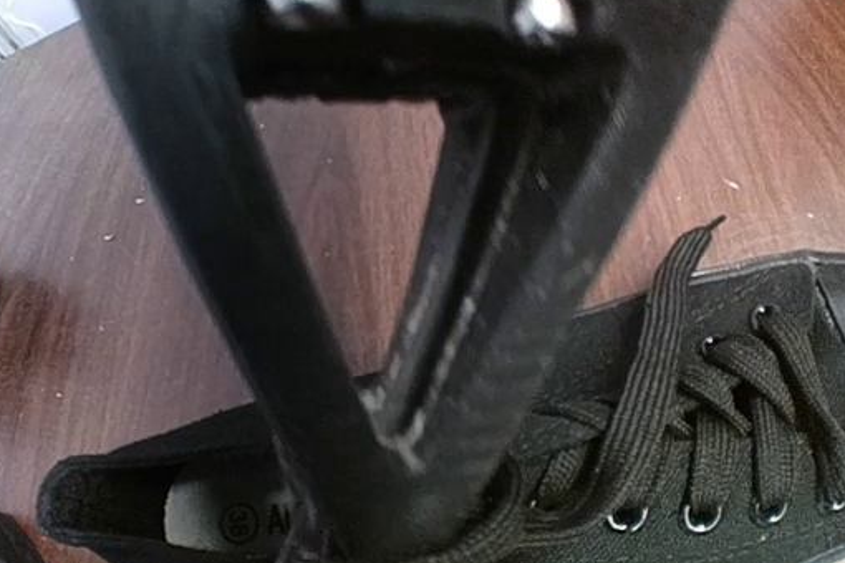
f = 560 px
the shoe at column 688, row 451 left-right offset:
right: 7.1 cm
